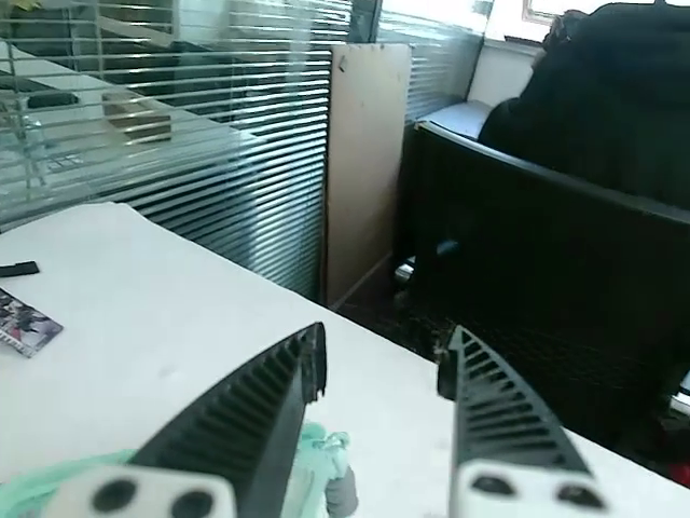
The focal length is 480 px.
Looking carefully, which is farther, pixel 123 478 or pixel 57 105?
pixel 57 105

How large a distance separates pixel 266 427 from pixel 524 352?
0.85m

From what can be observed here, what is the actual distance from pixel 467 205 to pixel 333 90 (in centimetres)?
51.5

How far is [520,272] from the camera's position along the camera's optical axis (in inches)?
32.20

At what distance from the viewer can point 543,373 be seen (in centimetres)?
86.7

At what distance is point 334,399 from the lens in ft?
1.67

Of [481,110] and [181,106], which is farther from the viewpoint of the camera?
[481,110]

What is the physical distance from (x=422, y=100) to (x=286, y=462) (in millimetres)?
1763

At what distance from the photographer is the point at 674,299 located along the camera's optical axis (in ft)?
2.31

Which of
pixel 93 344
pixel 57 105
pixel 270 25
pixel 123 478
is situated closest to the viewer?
pixel 123 478

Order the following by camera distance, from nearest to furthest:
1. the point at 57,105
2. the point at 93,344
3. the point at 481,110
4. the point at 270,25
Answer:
the point at 93,344 < the point at 57,105 < the point at 270,25 < the point at 481,110

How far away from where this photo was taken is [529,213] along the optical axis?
757mm

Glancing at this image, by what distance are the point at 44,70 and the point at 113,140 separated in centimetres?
15.6

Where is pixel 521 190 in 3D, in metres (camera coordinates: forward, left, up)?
(0.744, -0.253, 0.105)

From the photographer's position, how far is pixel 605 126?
2.419 feet

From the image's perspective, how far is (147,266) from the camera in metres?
0.66

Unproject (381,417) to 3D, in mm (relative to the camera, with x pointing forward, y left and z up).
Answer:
(496, -26, -161)

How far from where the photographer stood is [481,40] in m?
2.02

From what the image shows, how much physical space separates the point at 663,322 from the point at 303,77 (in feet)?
2.99

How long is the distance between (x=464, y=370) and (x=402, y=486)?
364mm

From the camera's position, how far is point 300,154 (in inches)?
50.56

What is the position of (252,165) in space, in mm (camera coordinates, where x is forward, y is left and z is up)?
(1146, 242, 220)

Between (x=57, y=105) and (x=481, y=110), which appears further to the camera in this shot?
(x=481, y=110)
